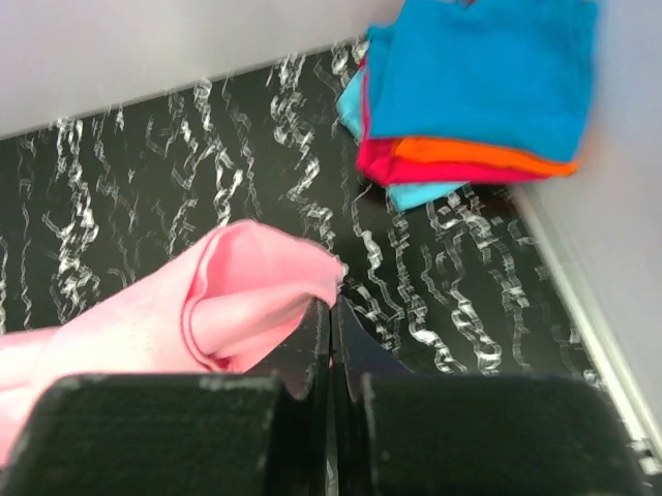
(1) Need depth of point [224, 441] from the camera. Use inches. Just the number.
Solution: 1.2
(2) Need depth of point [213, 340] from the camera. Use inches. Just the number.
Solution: 6.1
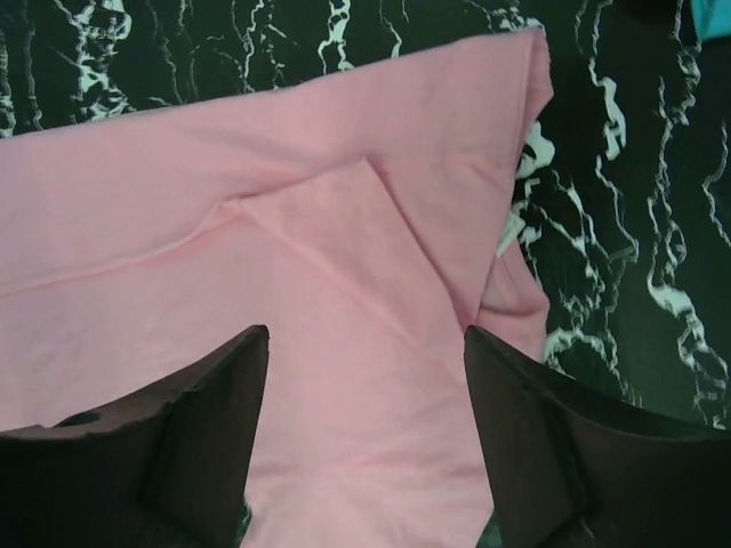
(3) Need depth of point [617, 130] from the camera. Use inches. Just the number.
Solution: 11.7
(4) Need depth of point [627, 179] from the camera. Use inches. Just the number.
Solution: 11.7
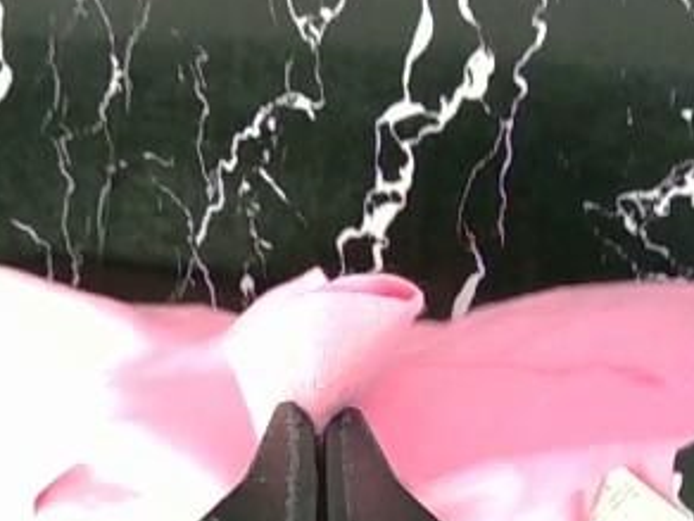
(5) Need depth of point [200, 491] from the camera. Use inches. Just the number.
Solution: 15.7
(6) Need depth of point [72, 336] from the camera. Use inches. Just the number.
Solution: 15.8
